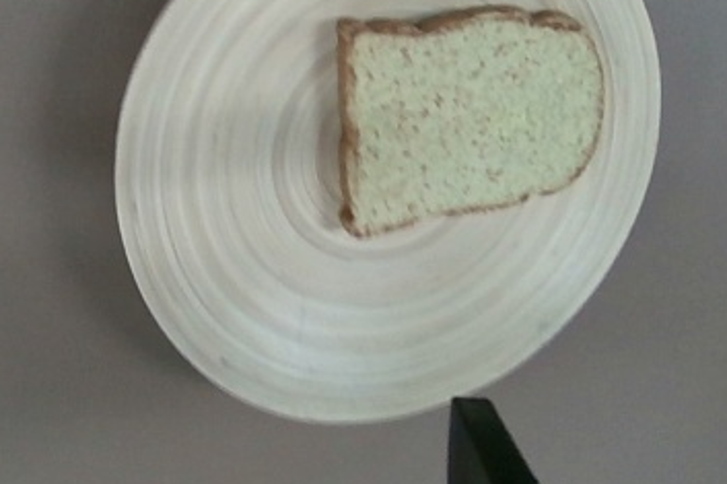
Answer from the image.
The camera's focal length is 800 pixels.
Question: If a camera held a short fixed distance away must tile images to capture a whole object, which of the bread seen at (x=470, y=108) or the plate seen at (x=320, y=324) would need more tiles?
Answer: the plate

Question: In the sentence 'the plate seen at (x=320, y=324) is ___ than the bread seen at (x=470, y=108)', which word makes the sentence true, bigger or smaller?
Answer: bigger

